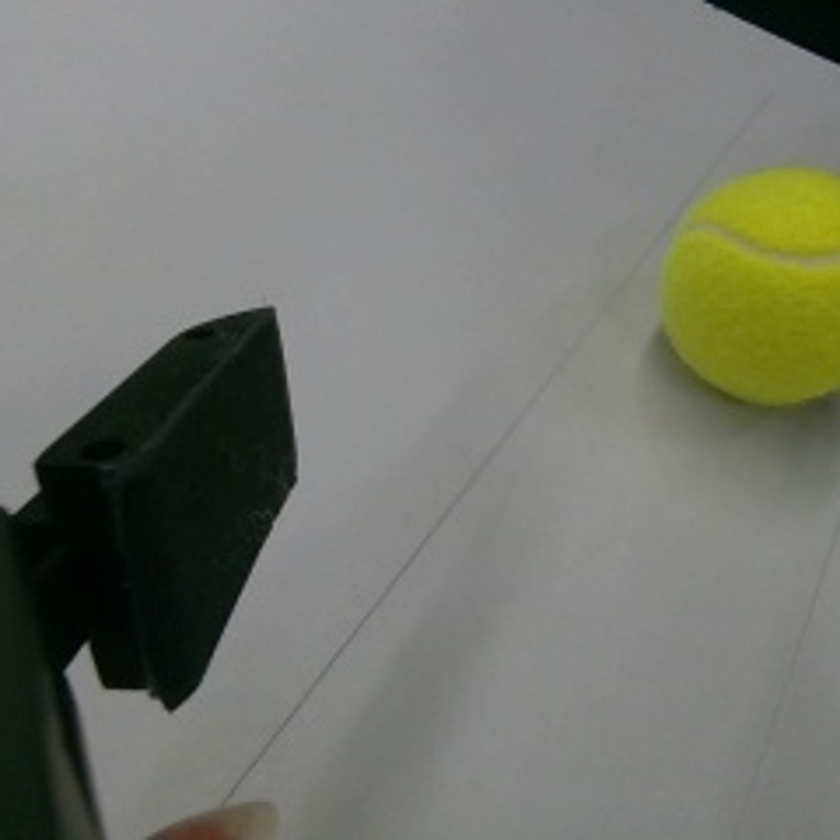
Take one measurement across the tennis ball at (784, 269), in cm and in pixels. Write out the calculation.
Real size ≈ 6.3 cm
Opposite edges: (784, 169), (784, 404)
Apparent size = 404 - 169 = 235 px
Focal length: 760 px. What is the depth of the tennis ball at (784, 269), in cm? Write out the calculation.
Distance from the camera = focal length × real size / apparent size = 760 × 6.3 / 235 = 20.4 cm
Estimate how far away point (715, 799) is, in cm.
16.3
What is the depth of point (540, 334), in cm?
23.4
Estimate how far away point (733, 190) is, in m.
0.20
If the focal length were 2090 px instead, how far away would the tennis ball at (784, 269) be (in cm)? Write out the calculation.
Distance from the camera = focal length × real size / apparent size = 2090 × 6.3 / 235 = 56.0 cm
